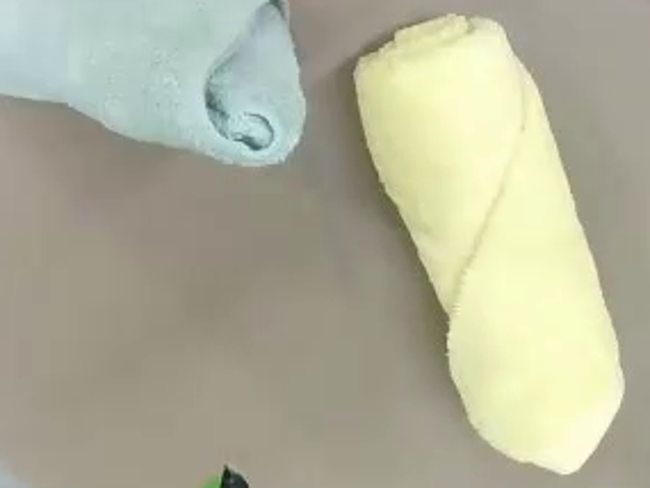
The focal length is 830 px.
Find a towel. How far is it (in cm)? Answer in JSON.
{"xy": [459, 140], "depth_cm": 37.3}
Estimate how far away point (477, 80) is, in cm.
36.7
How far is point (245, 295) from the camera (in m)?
0.455
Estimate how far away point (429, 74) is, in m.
0.364
